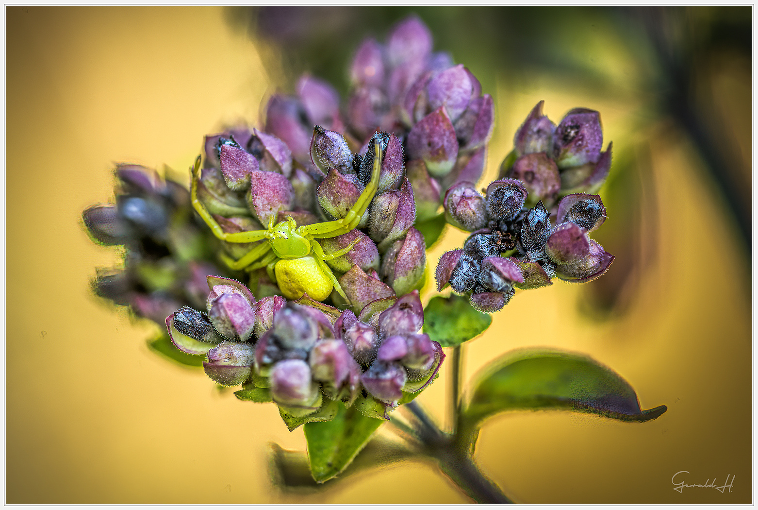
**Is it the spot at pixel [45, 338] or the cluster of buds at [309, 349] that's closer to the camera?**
It's the cluster of buds at [309, 349].

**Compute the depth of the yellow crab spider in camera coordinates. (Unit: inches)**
Looks like 1.6 inches.

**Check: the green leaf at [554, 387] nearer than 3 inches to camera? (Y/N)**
Y.

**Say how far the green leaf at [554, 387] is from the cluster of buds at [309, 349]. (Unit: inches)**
About 0.9 inches, straight-line.

